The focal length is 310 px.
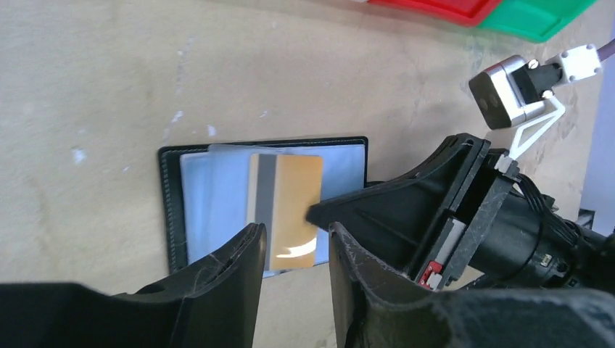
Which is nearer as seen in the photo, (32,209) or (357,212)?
(32,209)

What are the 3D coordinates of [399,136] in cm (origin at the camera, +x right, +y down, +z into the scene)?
(7.9, -3.7, 28.4)

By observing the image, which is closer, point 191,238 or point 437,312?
point 437,312

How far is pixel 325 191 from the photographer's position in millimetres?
242

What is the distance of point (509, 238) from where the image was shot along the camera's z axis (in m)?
0.189

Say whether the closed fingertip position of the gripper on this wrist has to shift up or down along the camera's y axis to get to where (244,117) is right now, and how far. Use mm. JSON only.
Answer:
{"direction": "up", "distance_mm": 64}

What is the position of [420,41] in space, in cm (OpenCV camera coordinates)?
(9.5, -12.0, 27.4)

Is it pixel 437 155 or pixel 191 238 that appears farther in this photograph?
pixel 437 155

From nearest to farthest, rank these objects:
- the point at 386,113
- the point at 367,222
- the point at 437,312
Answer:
1. the point at 437,312
2. the point at 367,222
3. the point at 386,113

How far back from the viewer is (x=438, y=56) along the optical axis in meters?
0.290

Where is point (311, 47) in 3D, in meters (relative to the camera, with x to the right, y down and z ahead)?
(-0.001, -0.092, 0.221)

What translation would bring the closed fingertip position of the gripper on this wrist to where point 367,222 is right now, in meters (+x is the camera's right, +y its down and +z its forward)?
(0.046, 0.007, 0.069)

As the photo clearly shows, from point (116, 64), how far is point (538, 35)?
0.375 m

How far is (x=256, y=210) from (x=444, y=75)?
0.222 m

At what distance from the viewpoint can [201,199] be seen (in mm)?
193

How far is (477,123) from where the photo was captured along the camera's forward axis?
343 mm

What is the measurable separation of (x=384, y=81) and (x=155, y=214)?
0.200 metres

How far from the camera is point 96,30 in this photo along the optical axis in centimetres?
15.6

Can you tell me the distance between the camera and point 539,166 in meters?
0.443

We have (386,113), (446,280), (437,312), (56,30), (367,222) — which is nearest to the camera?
(437,312)

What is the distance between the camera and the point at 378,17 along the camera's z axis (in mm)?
245

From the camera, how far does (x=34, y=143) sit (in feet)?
0.501

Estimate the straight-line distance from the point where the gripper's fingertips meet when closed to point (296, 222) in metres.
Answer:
0.082

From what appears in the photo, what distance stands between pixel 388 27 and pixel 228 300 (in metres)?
0.245

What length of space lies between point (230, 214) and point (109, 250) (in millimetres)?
71

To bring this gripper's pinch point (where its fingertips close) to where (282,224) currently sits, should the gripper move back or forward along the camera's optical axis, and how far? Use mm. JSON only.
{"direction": "forward", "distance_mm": 77}

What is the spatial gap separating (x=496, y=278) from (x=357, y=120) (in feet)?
0.491
